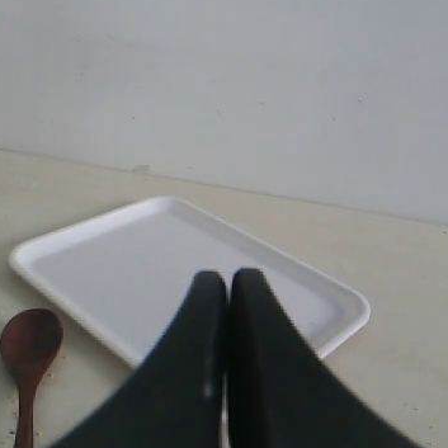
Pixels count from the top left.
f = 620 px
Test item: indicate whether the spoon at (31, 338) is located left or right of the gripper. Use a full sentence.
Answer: Relative to the end effector, the spoon at (31, 338) falls on the left.
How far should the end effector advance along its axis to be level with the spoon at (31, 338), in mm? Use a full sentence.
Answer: The approach-axis offset between the TCP and the spoon at (31, 338) is 259 mm.
